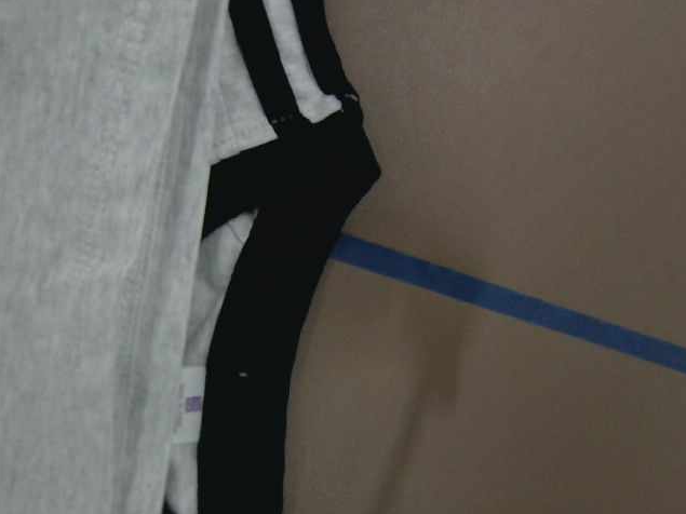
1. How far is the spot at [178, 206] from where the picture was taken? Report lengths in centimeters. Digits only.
15.8
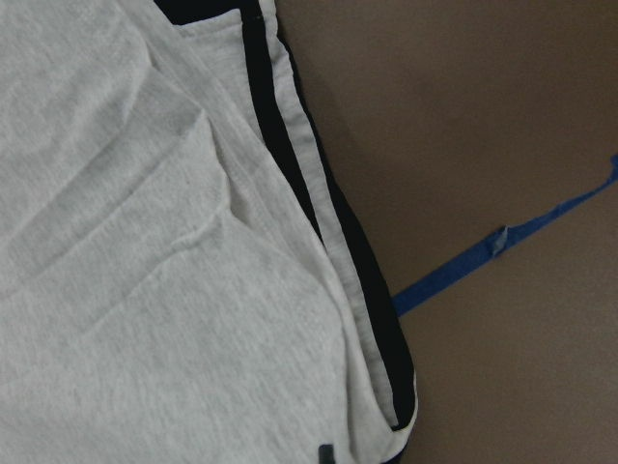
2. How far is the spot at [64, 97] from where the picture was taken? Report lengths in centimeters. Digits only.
22.2
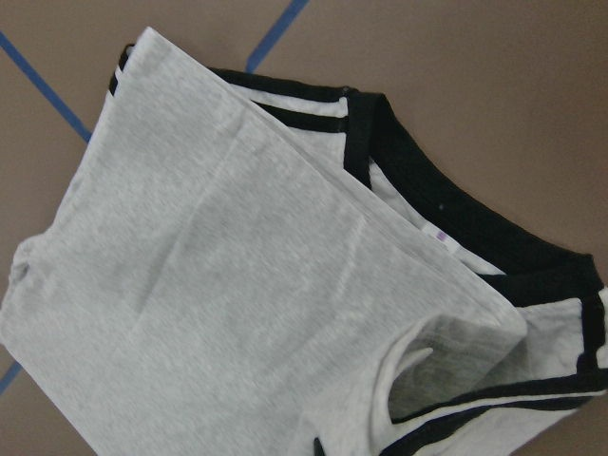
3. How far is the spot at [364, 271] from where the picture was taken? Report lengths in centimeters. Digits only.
30.3
